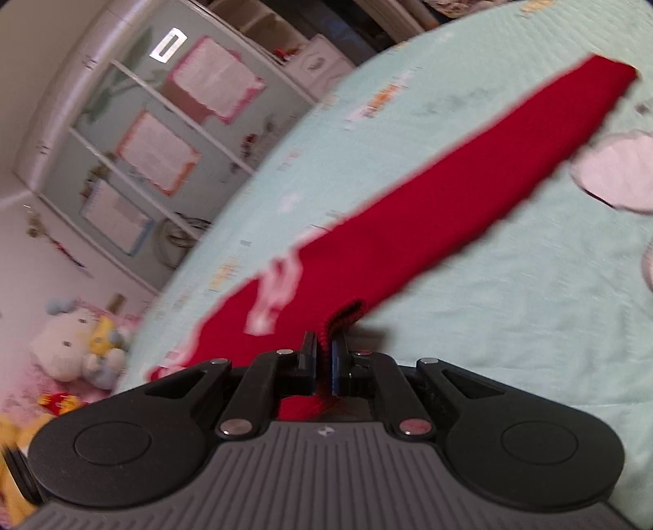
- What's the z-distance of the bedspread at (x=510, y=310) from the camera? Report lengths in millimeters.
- About 121mm.
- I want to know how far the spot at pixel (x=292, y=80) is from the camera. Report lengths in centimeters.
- About 187.8cm.
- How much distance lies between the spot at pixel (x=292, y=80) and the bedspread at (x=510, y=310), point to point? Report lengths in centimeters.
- About 224.6cm.
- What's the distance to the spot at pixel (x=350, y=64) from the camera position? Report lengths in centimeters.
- About 188.0cm.
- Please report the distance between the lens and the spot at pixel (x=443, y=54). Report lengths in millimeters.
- About 428mm.
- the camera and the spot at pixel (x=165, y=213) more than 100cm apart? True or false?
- True.
